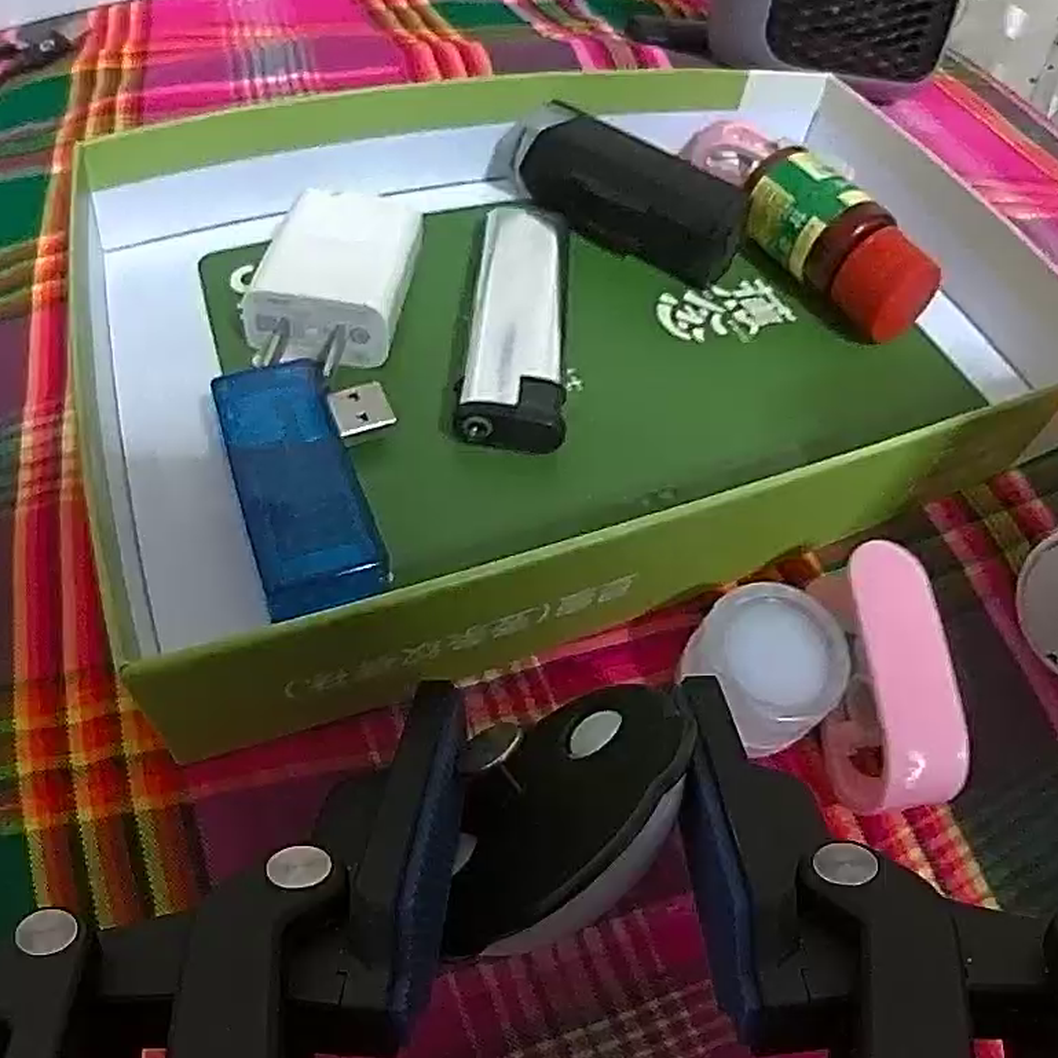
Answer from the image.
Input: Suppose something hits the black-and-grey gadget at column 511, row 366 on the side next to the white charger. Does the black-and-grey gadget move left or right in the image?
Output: Right.
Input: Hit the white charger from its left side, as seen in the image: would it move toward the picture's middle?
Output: Yes.
